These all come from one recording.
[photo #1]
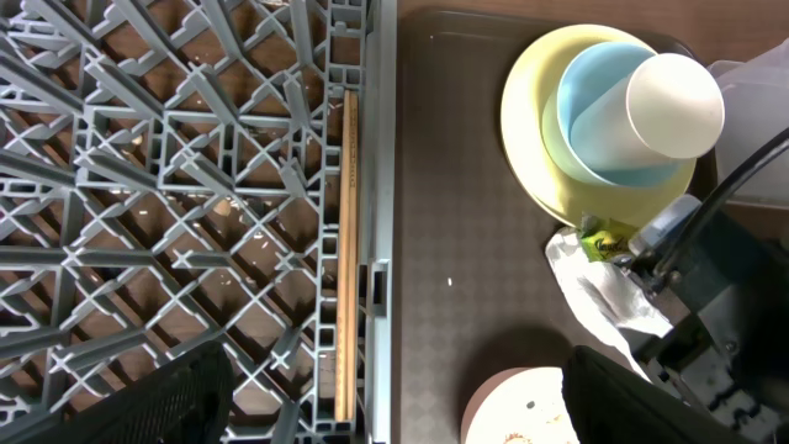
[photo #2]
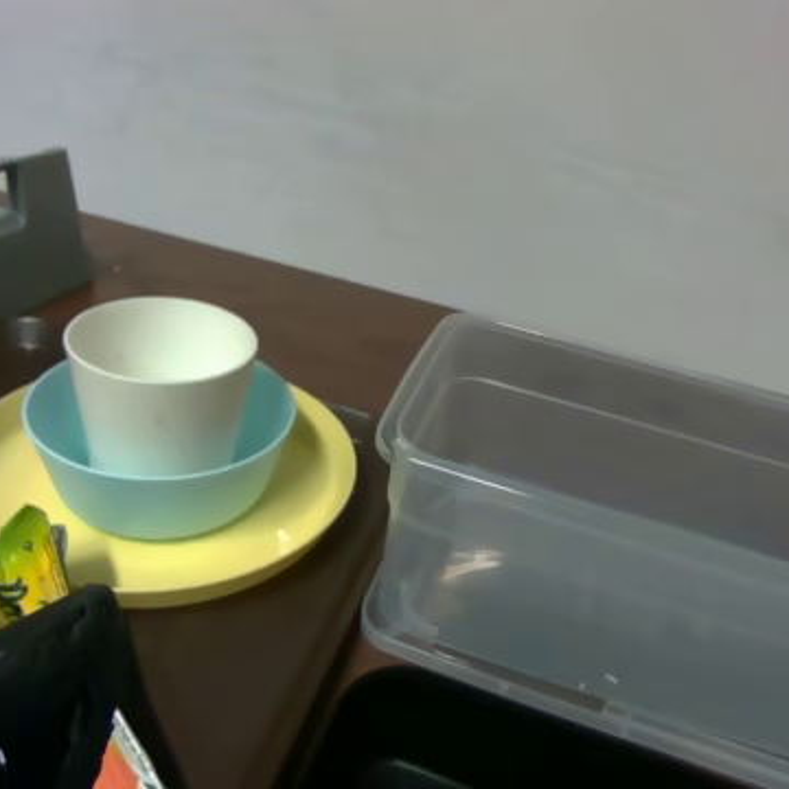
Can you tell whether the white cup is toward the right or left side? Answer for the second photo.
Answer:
Left
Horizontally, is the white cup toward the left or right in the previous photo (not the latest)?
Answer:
Right
